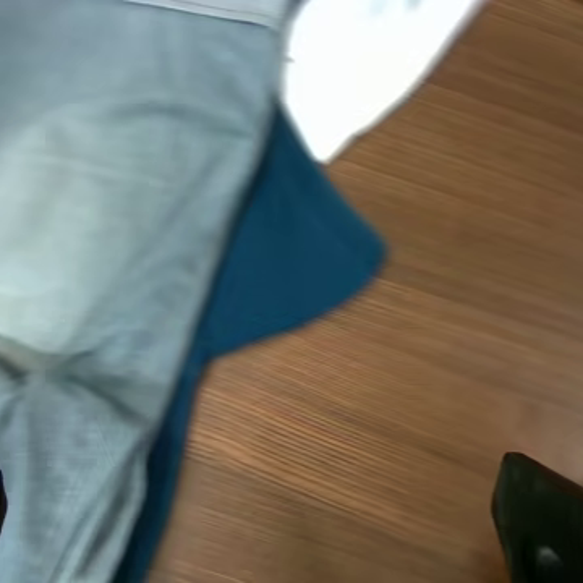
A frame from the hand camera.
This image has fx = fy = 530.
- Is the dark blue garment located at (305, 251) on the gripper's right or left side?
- right
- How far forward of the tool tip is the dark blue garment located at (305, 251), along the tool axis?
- 0.225 m
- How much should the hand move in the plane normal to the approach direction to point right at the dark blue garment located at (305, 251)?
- right by 0.031 m, down by 0.045 m
